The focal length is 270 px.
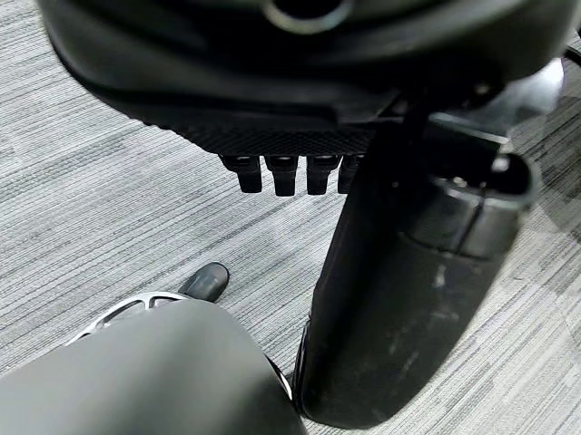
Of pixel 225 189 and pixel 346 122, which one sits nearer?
pixel 346 122

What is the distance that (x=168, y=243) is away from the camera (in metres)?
0.56

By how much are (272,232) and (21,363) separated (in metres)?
0.51

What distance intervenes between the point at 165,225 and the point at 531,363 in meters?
1.01

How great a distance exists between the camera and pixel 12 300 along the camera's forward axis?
0.49m

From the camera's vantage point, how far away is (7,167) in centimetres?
51.0

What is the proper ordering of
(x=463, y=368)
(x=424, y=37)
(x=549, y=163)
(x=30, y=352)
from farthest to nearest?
(x=549, y=163)
(x=463, y=368)
(x=30, y=352)
(x=424, y=37)

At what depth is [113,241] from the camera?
1.767 ft

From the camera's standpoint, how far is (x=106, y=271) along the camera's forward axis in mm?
530

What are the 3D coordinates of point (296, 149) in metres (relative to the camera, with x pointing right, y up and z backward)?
(-0.003, 0.024, -0.085)

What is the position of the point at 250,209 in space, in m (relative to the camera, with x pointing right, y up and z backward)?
(-0.123, 0.039, -0.610)

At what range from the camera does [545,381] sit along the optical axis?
77.0 cm

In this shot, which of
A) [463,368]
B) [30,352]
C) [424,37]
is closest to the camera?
[424,37]

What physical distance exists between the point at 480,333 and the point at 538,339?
0.712ft

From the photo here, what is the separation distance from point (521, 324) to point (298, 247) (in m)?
0.68

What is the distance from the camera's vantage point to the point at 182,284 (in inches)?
21.78

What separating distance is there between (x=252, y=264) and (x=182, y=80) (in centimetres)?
56.1

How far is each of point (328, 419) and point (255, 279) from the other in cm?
53.0

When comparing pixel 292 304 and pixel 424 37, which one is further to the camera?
pixel 292 304

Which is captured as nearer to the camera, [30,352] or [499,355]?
[30,352]

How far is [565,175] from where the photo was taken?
0.99m

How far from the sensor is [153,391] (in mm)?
95

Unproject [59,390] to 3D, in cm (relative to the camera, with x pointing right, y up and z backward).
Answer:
(-7.7, -5.1, -8.5)
